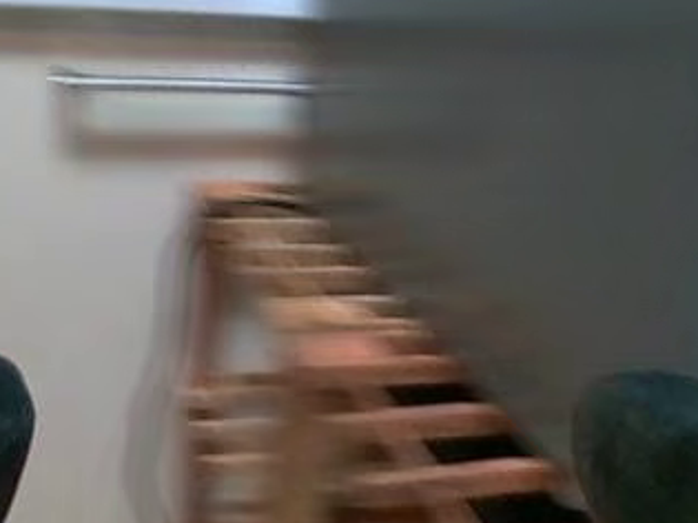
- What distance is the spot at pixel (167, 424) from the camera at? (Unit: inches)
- Depth: 30.8 inches.
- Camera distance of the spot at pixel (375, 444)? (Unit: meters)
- The spot at pixel (375, 444) sits about 0.430 meters away.
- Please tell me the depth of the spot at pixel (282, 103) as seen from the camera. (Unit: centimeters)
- 68.9 centimeters or so.
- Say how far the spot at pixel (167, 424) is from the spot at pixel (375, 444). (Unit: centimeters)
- approx 39.7 centimeters
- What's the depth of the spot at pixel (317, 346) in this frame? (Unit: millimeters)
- Roughly 476 millimeters.
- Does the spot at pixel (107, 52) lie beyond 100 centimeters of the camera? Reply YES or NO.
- NO
